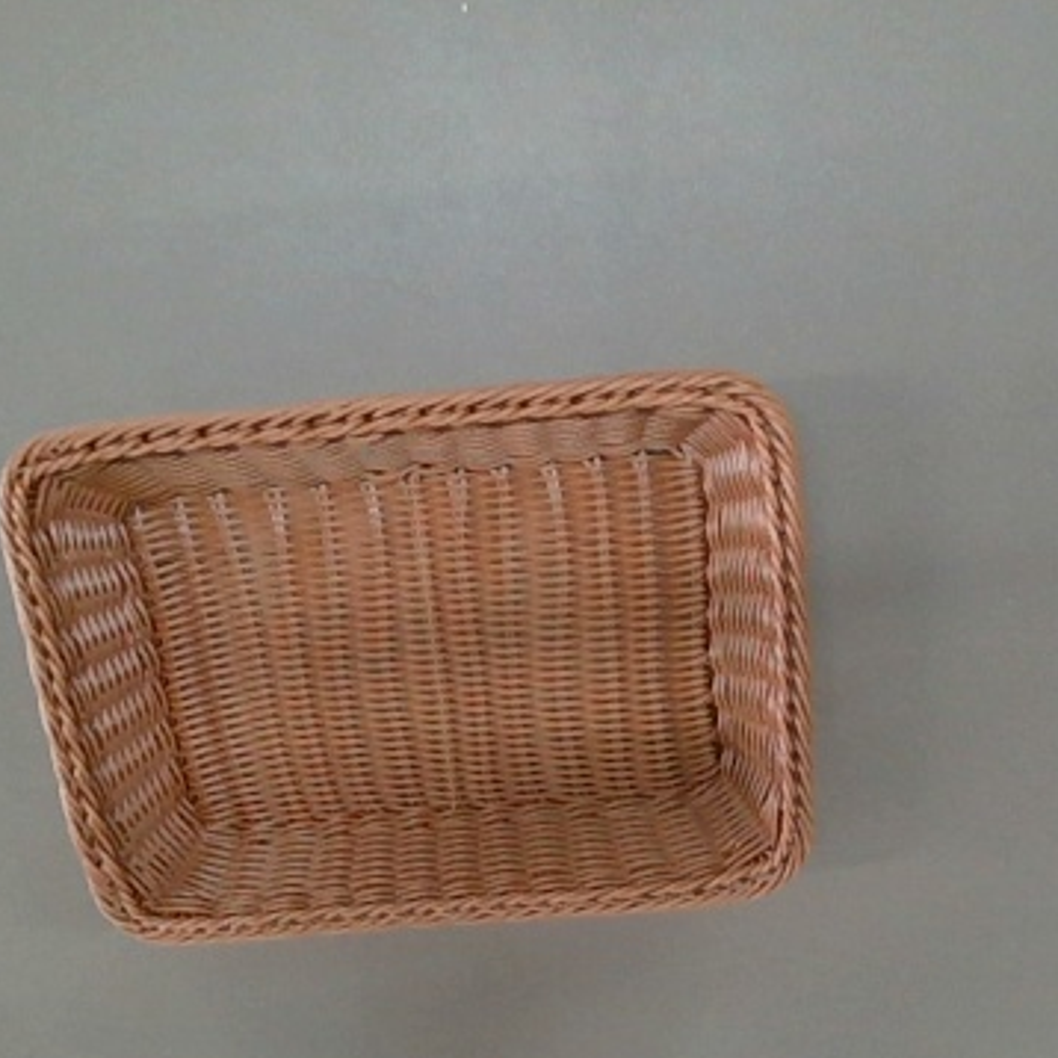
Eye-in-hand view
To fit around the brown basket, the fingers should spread 0.23 m.
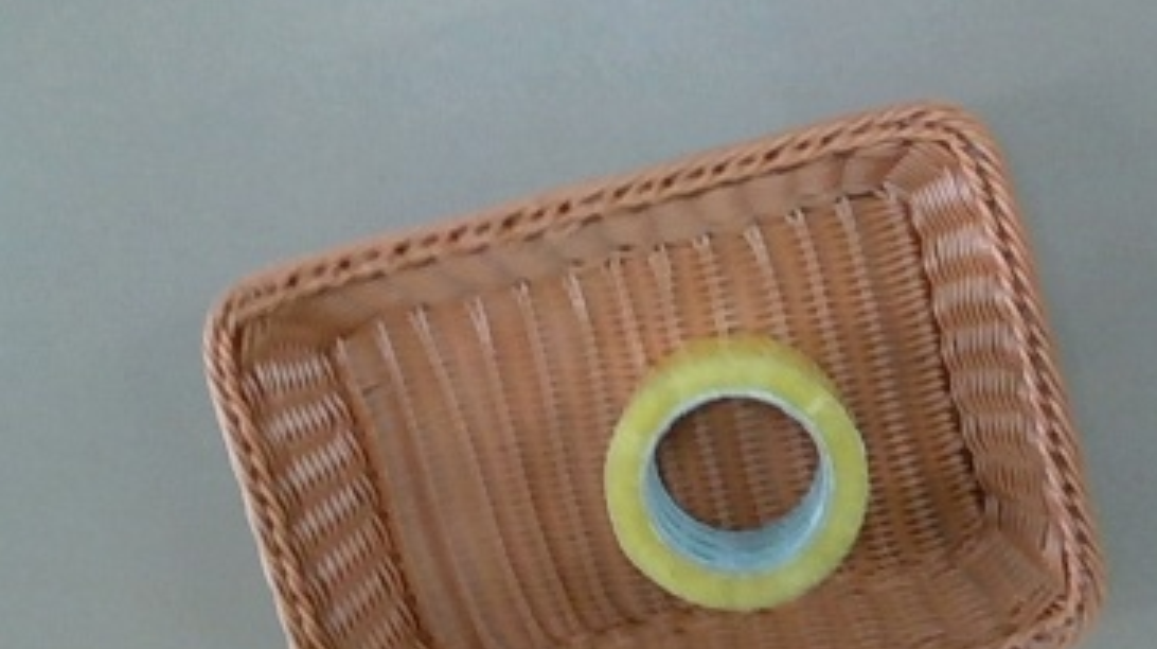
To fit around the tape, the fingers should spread 0.11 m.
